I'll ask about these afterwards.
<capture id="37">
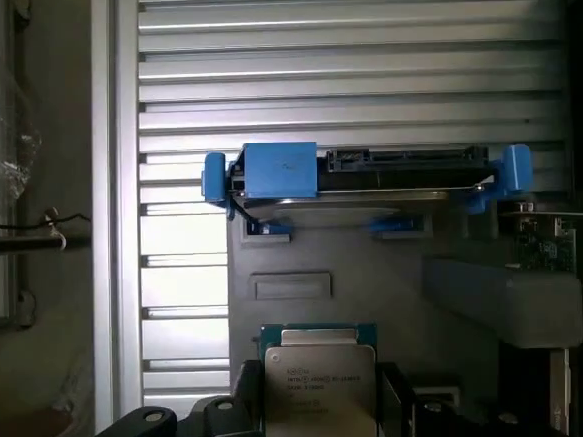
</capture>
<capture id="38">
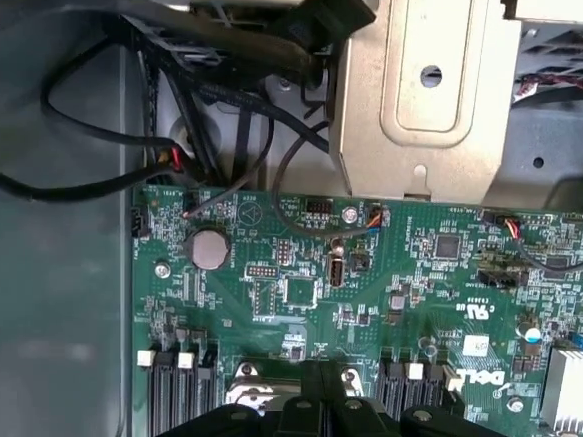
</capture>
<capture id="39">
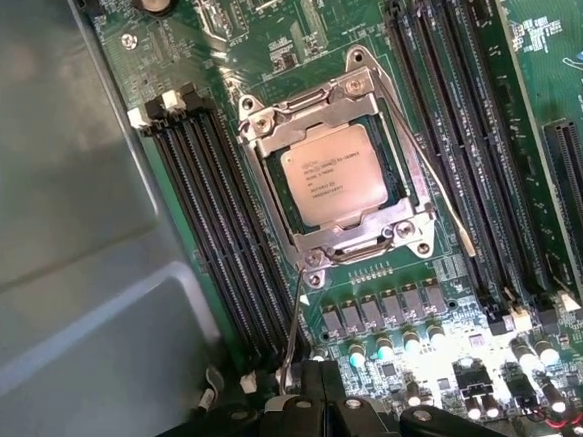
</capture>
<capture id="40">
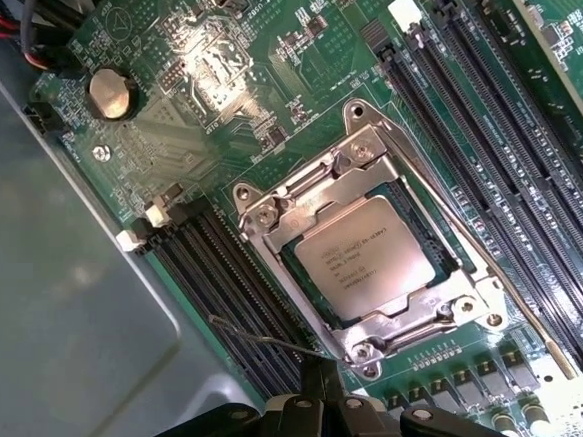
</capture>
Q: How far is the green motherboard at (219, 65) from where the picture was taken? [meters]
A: 0.15 metres.
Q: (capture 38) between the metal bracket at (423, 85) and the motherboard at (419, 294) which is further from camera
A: The motherboard.
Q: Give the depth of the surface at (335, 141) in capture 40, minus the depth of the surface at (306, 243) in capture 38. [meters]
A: -0.06 metres.
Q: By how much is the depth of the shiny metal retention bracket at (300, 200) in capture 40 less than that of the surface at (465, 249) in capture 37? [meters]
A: 0.13 metres.
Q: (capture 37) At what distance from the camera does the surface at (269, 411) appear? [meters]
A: 0.13 metres.
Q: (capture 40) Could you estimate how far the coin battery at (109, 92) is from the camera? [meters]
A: 0.16 metres.
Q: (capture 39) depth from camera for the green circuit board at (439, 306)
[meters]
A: 0.20 metres.
